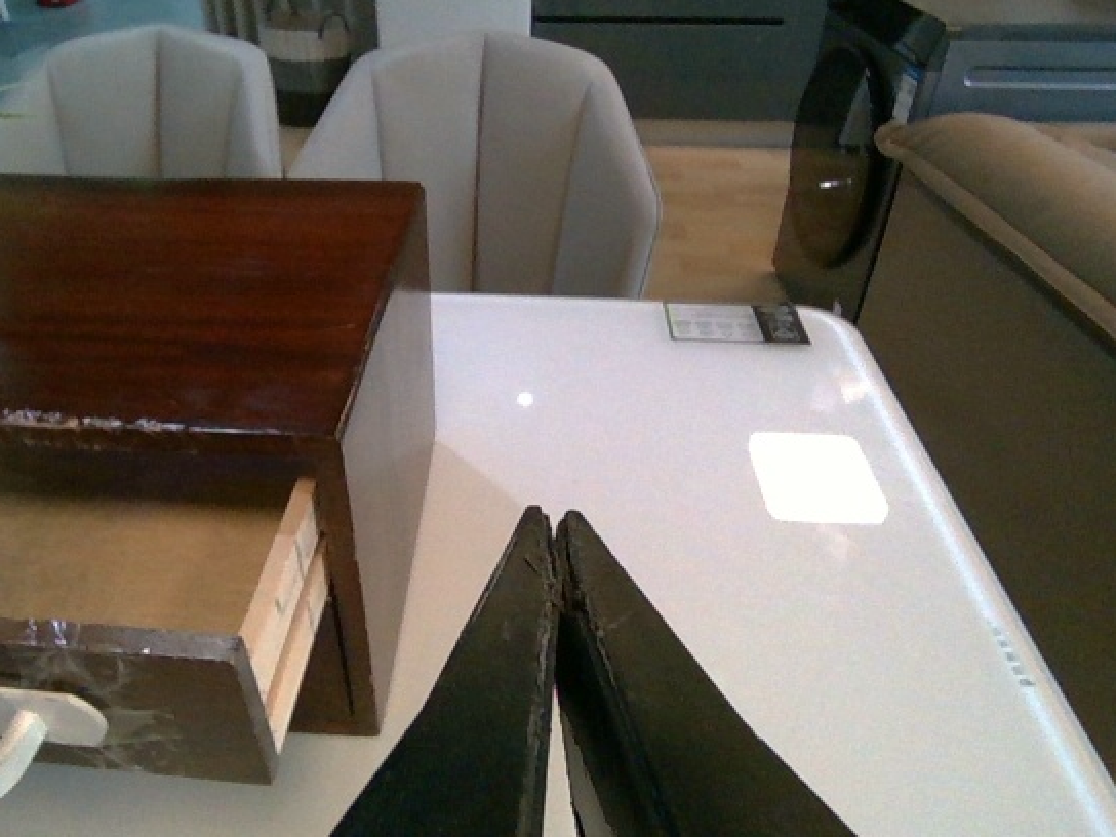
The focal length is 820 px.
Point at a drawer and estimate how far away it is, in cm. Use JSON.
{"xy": [144, 585], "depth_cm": 37.0}
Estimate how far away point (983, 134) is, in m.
1.348
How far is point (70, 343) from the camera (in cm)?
37.4
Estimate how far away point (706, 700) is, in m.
0.068
